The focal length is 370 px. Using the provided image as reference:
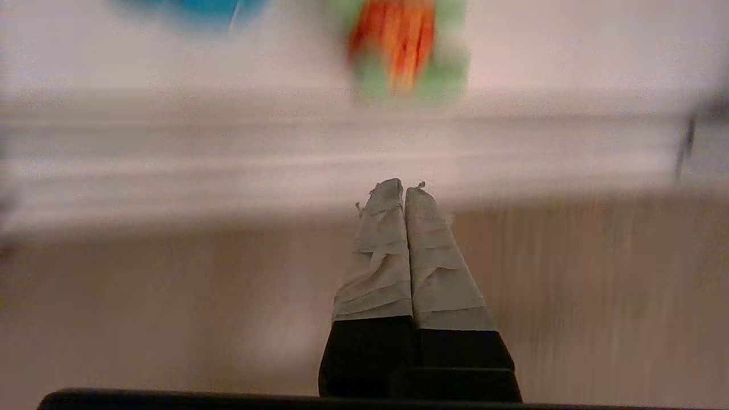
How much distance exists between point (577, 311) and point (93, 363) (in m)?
0.693

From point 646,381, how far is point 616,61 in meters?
0.616

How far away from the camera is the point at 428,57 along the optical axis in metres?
0.315

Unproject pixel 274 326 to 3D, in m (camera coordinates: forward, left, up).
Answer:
(0.465, 0.115, -0.145)

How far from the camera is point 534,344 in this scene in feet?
1.966

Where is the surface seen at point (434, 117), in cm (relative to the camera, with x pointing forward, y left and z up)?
(39.6, -7.4, 10.0)

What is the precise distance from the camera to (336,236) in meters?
0.470

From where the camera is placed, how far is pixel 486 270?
1.794 feet

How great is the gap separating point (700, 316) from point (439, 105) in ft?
2.460

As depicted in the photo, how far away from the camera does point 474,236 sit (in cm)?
53.0

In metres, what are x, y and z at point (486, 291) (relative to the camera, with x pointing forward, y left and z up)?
(0.552, -0.181, -0.121)

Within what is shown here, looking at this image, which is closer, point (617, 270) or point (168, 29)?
point (168, 29)

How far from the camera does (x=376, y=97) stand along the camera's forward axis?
0.369 m

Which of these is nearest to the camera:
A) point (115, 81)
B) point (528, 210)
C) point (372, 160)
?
point (115, 81)

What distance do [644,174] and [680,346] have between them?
1.470 feet

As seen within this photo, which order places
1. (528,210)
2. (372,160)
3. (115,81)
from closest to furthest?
(115,81), (372,160), (528,210)

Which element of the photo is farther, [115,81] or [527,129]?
[527,129]

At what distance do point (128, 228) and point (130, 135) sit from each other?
127 mm

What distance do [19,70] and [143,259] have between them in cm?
20.6

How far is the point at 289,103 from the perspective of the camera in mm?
350

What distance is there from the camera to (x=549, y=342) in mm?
608

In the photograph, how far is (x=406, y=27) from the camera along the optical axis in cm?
29.5

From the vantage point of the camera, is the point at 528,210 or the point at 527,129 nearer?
the point at 527,129
